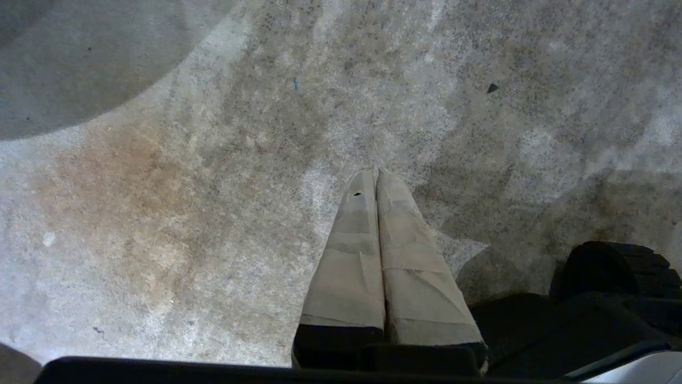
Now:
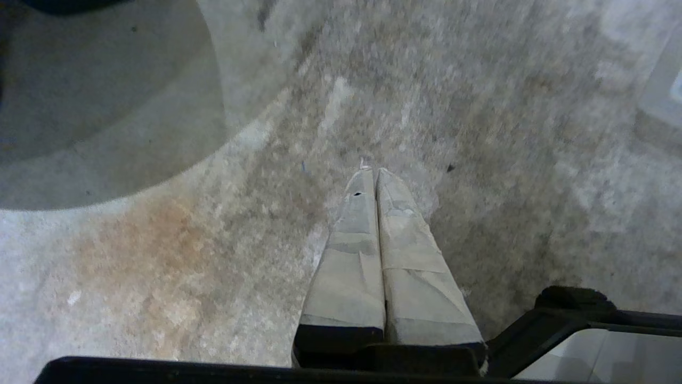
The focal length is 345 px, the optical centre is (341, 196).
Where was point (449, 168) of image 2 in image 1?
[491, 88]
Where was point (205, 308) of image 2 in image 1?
[194, 251]
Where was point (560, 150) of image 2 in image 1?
[653, 61]
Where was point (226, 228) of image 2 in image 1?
[205, 164]
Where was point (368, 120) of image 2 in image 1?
[384, 16]
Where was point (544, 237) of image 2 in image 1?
[600, 178]
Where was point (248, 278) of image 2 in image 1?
[238, 221]
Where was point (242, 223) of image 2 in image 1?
[224, 158]
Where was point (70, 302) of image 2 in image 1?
[46, 243]
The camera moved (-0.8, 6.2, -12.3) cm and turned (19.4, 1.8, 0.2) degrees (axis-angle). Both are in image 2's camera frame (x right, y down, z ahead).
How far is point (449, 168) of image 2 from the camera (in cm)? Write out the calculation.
In image 1: (491, 88)
Lens distortion: small
Without the rotation = (491, 88) rotated by (-19.4, -1.8, -0.2) degrees = (472, 208)
Disparity in y = 208 - 168 = 40 px
Pixels from centre = 208 - 196 = 12 px
Depth = (focal length · move down - pixels from centre · move ahead) / disparity = (345 · 6.2 - 12 · (-12.3)) / 40 = (2139 - (-147.6)) / 40 = 2286.6 / 40 = 57.2 cm
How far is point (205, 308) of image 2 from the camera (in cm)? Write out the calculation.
In image 1: (194, 251)
Lens distortion: small
Without the rotation = (194, 251) rotated by (-19.4, -1.8, -0.2) degrees = (162, 386)
Disparity in y = 386 - 308 = 78 px
Pixels from centre = 386 - 196 = 190 px
Depth = (focal length · move down - pixels from centre · move ahead) / disparity = (345 · 6.2 - 190 · (-12.3)) / 78 = (2139 - (-2337)) / 78 = 4476 / 78 = 57.4 cm
